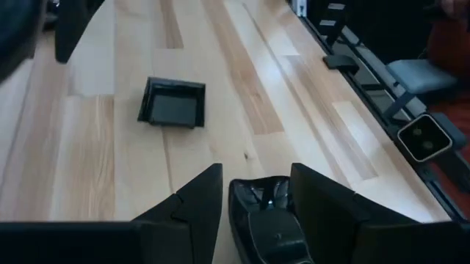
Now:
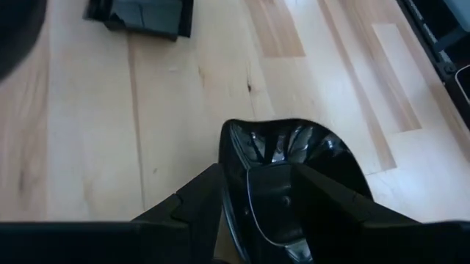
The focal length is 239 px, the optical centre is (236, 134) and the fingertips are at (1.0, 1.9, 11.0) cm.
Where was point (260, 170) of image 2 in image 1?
[258, 214]
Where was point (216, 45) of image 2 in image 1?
[221, 129]
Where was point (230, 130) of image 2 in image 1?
[235, 186]
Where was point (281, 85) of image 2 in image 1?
[268, 153]
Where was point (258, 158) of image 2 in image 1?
[257, 203]
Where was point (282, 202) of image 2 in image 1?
[275, 238]
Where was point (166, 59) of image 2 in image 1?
[187, 141]
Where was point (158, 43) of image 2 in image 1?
[182, 131]
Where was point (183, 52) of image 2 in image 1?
[198, 136]
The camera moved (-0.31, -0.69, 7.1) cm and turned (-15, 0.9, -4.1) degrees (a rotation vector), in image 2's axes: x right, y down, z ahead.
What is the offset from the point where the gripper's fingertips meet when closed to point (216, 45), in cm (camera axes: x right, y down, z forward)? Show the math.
In image 1: (221, 129)
Lens distortion: small, but there's too little parallax to triangulate reliably
Depth by eye ≈ 17.4 cm
Right of the camera = (x − centre x) × depth ÷ focal length = (216 − 236) × 17.4 ÷ 239 = -1.5 cm
Down from the camera = (y − centre y) × depth ÷ focal length = (45 − 134) × 17.4 ÷ 239 = -6.5 cm
From the fingertips = (right, down, depth) − fingertips = (-1.5, -6.5, 17.4) − (1.0, 1.9, 11.0) = (-2.5, -8.4, 6.4) cm
Between the fingers? no
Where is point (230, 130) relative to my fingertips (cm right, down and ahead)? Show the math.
In image 1: (235, 186)
Lens distortion: small
Corrected for the turn = (235, 186) rotated by (15, -0.9, 4.1) degrees = (230, 122)
Parallax in y = 122 − 130 = -8 px, too small to triangulate
Depth by eye ≈ 12.6 cm
Right of the camera = (x − centre x) × depth ÷ focal length = (230 − 236) × 12.6 ÷ 239 = -0.3 cm
Down from the camera = (y − centre y) × depth ÷ focal length = (130 − 134) × 12.6 ÷ 239 = -0.2 cm
From the fingertips = (right, down, depth) − fingertips = (-0.3, -0.2, 12.6) − (1.0, 1.9, 11.0) = (-1.3, -2.1, 1.6) cm
Between the fingers? no
